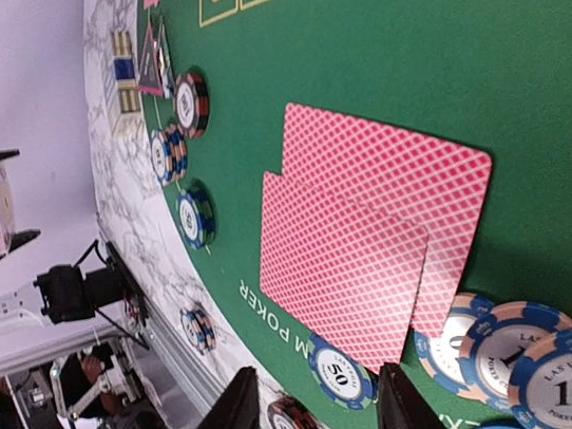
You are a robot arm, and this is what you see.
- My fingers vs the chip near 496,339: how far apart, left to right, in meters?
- Right 0.051 meters.
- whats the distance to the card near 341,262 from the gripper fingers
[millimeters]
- Roughly 55 millimeters.
